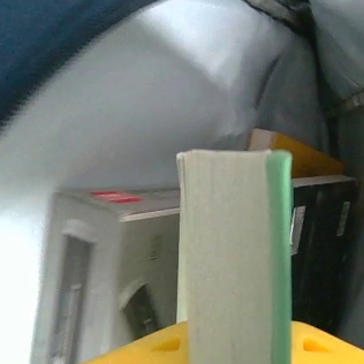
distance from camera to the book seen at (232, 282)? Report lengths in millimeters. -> 54 millimeters
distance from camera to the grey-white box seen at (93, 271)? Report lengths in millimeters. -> 155 millimeters
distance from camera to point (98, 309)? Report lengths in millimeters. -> 154 millimeters
